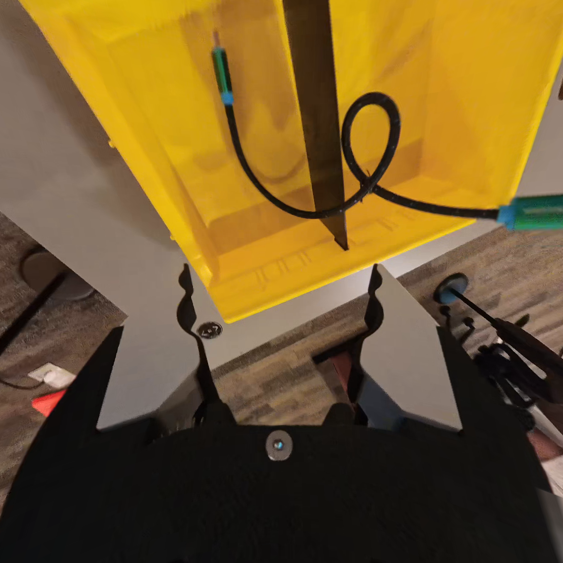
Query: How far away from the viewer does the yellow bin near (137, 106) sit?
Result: Somewhere near 184 mm.
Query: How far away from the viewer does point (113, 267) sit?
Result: Somewhere near 254 mm.
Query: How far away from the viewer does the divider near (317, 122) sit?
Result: Somewhere near 191 mm.
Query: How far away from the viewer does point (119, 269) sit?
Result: Somewhere near 257 mm.
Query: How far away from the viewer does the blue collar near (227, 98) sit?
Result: Somewhere near 188 mm.
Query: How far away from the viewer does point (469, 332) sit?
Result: Somewhere near 1847 mm.
